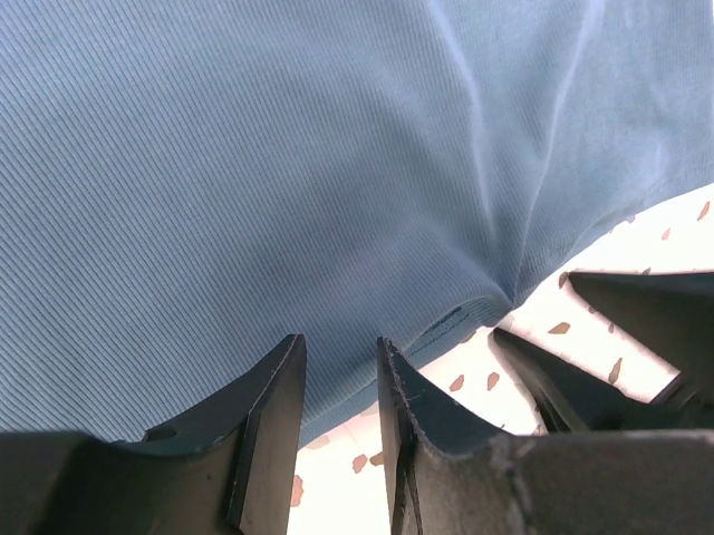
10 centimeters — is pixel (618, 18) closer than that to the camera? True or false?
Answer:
false
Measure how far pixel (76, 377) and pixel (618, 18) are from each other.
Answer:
about 25.3 centimeters
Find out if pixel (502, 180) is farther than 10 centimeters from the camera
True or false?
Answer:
true
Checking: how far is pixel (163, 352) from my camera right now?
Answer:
about 14.3 centimeters
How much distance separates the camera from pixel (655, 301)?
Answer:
about 14.8 centimeters
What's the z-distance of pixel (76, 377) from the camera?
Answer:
about 13.3 centimeters
